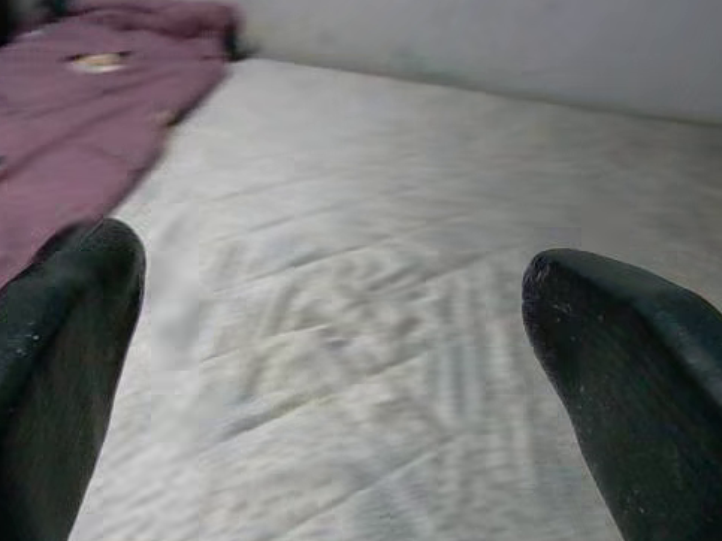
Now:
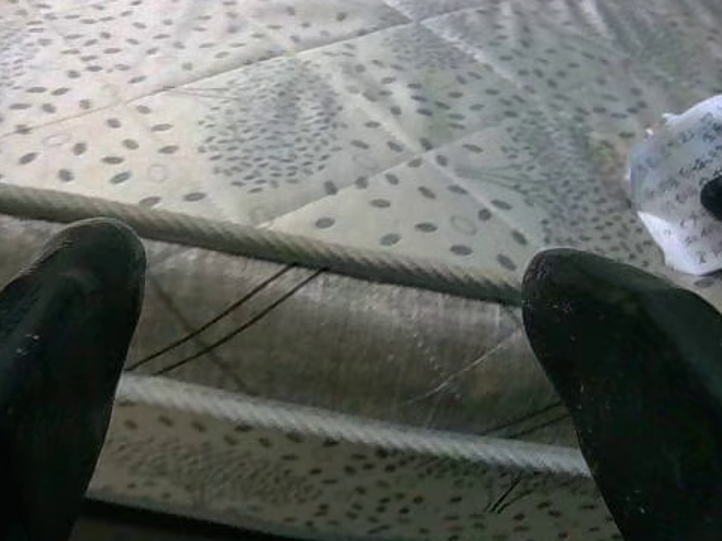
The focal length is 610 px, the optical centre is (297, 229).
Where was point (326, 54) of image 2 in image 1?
[306, 534]
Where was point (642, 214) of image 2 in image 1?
out of view
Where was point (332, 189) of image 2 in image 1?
out of view
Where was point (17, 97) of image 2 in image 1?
out of view
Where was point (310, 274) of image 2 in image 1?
out of view
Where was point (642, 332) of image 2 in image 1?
on the gripper
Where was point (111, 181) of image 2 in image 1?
out of view
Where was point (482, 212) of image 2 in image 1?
out of view
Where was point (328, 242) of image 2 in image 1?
out of view
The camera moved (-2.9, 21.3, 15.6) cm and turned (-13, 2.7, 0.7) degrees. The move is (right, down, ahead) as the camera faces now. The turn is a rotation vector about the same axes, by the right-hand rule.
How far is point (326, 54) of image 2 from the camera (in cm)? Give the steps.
In image 1: (306, 534)
Lens distortion: small
With the camera's turn undone = (306, 534) rotated by (13, -2.7, -0.7) degrees = (280, 376)
Disparity in y = 376 − 54 = 322 px
Pixels from centre = 376 − 229 = 147 px
Depth = (focal length × move down − pixels from centre × move ahead) / disparity = (610 × 21.3 − 147 × 15.6) / 322 = (12993 − 2293.2) / 322 = 10699.8 / 322 = 33.2 cm
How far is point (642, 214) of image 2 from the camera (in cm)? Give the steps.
In image 1: out of view, so can't triangulate
Estimated depth ≈ 26.3 cm
